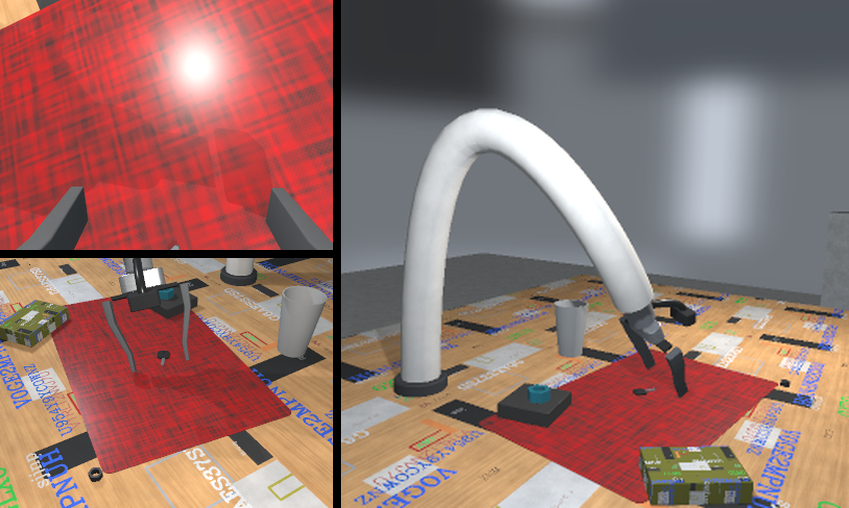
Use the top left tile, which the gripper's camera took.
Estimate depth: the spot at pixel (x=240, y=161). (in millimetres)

122 mm

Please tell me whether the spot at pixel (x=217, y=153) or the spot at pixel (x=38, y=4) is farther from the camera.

The spot at pixel (x=38, y=4)

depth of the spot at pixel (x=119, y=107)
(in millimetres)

147 mm

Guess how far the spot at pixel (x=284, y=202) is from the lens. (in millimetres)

94 mm

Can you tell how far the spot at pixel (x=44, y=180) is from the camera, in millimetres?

147 mm

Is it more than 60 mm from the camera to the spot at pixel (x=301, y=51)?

Yes

